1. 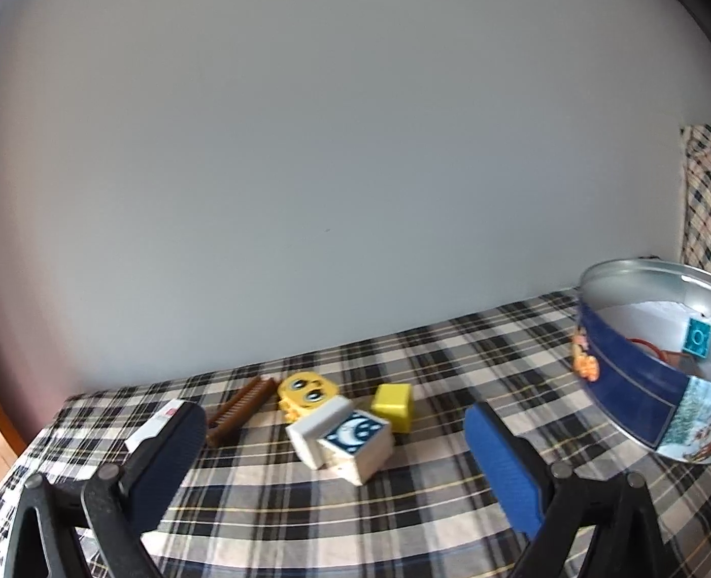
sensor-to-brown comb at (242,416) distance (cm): 26
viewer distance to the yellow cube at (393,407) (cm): 21
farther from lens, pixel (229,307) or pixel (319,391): pixel (229,307)
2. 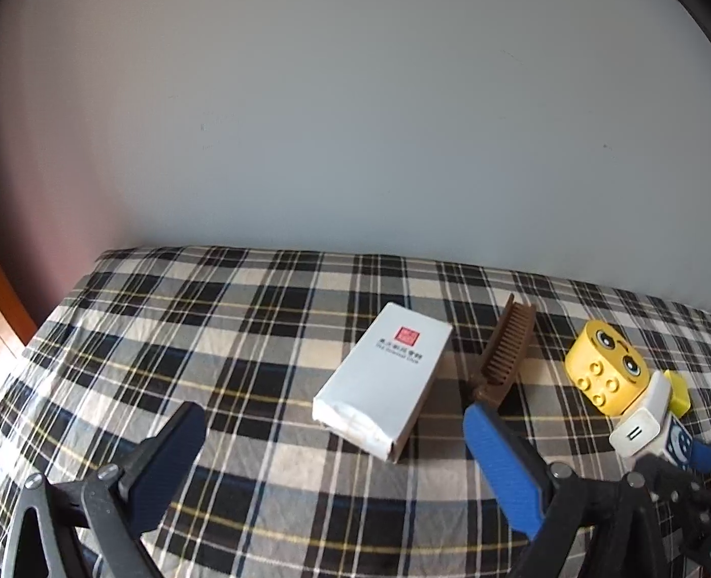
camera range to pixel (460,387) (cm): 16
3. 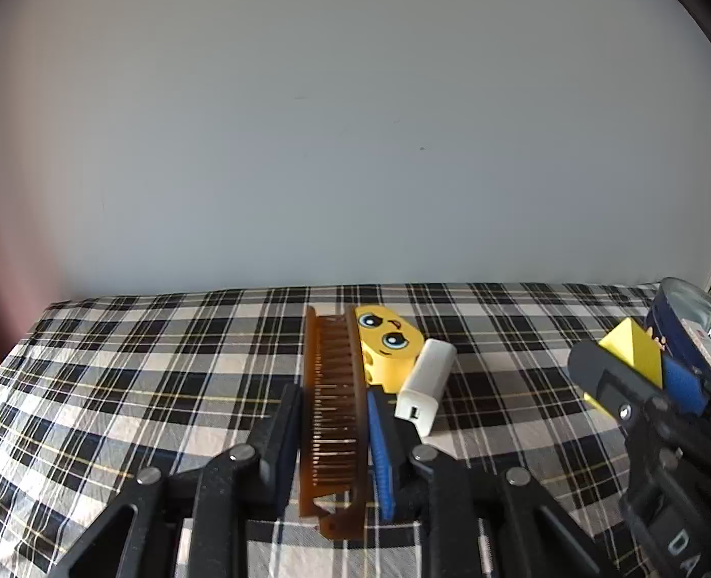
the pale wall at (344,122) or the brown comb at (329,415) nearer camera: brown comb
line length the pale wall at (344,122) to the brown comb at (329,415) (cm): 25
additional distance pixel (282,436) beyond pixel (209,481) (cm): 2
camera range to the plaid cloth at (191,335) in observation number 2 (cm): 18
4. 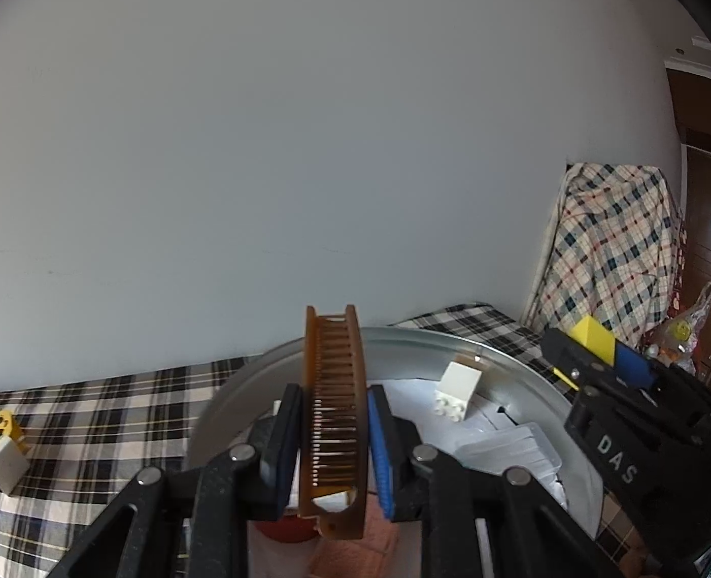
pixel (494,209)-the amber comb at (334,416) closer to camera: amber comb at (334,416)
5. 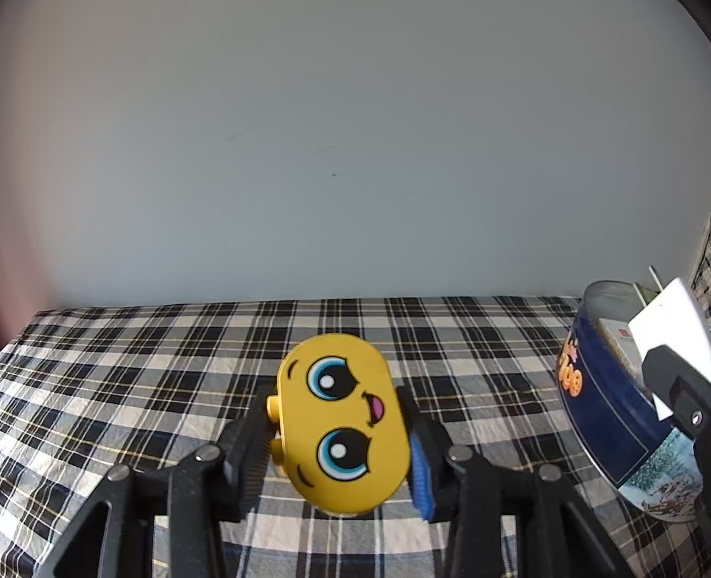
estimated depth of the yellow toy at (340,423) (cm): 9
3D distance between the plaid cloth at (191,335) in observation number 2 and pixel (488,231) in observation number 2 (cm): 25
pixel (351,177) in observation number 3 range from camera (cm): 28
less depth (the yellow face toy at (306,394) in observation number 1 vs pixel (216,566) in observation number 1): pixel (216,566) in observation number 1
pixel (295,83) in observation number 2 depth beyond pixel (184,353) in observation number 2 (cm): 3
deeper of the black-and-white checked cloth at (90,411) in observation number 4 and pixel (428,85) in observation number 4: pixel (428,85) in observation number 4
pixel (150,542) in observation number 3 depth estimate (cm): 4
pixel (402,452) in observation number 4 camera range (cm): 8
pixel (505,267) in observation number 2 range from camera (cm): 27
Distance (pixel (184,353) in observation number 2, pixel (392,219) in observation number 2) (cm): 19
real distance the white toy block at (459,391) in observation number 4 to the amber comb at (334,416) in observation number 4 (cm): 17
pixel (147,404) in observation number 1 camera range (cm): 31
